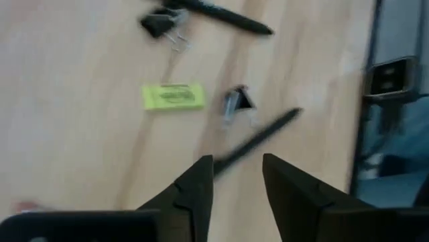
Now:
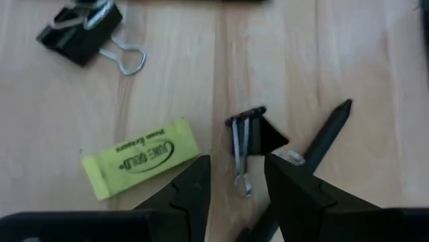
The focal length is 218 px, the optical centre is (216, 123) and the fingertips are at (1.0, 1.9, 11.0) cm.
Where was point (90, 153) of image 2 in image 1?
[146, 84]
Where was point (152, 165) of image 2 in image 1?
[178, 101]
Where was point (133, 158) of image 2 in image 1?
[169, 93]
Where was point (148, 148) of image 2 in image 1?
[178, 91]
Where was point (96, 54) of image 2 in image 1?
[164, 35]
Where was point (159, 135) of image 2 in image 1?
[186, 87]
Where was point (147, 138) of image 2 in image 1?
[179, 86]
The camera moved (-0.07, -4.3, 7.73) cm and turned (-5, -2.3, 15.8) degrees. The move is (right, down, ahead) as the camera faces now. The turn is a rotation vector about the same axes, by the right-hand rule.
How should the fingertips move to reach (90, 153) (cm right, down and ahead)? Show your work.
Same point in image 1: (146, 84)
Lens distortion: small
Without the rotation = (146, 84) rotated by (5, 2.3, -15.8) degrees = (144, 84)
Disparity in y = 84 - 153 = -69 px
Pixels from centre = 84 - 123 = -39 px
Depth = (focal length × move down - pixels from centre × move ahead) / disparity = (218 × (-4.3) - (-39) × 7.73) / (-69) = (-937.4 - (-301.47)) / (-69) = -635.93 / (-69) = 9.2 cm
Right of the camera = (x - centre x) × depth / focal length = (90 - 216) × 9.2 / 218 = -5.3 cm
Down from the camera = (y - centre y) × depth / focal length = (153 - 123) × 9.2 / 218 = 1.3 cm
Offset = (right, down, depth) - fingertips = (-5.3, 1.3, 9.2) - (1.0, 1.9, 11.0) = (-6.3, -0.6, -1.8) cm
Would the fingertips close on that exact spot? no
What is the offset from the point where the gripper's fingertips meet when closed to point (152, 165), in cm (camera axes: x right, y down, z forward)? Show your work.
Same point in image 1: (178, 101)
Lens distortion: small
Without the rotation = (178, 101) rotated by (5, 2.3, -15.8) degrees = (179, 92)
Disparity in y = 92 - 165 = -73 px
Pixels from centre = 92 - 123 = -31 px
Depth = (focal length × move down - pixels from centre × move ahead) / disparity = (218 × (-4.3) - (-31) × 7.73) / (-73) = (-937.4 - (-239.63)) / (-73) = -697.77 / (-73) = 9.6 cm
Right of the camera = (x - centre x) × depth / focal length = (152 - 216) × 9.6 / 218 = -2.8 cm
Down from the camera = (y - centre y) × depth / focal length = (165 - 123) × 9.6 / 218 = 1.8 cm
Offset = (right, down, depth) - fingertips = (-2.8, 1.8, 9.6) - (1.0, 1.9, 11.0) = (-3.8, -0.1, -1.4) cm
Would the fingertips close on that exact spot? maybe
